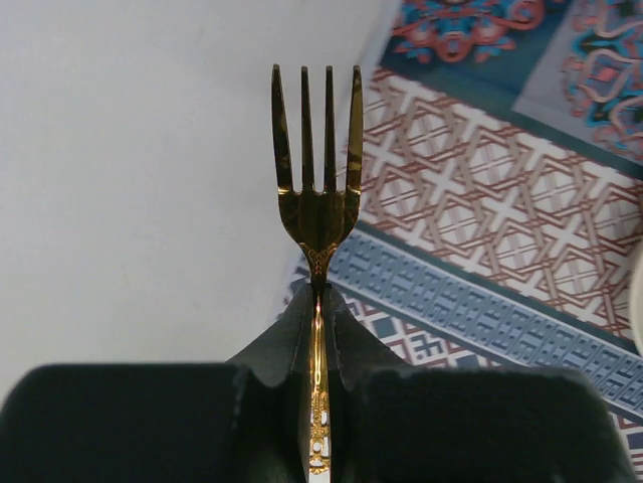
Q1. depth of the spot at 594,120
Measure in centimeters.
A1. 19.9cm

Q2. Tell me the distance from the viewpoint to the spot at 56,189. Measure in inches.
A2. 10.9in

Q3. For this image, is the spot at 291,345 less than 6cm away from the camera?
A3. no

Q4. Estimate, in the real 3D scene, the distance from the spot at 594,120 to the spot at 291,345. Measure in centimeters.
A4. 20.2cm

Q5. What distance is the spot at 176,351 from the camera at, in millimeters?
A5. 310mm

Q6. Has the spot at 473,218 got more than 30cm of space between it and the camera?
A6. no

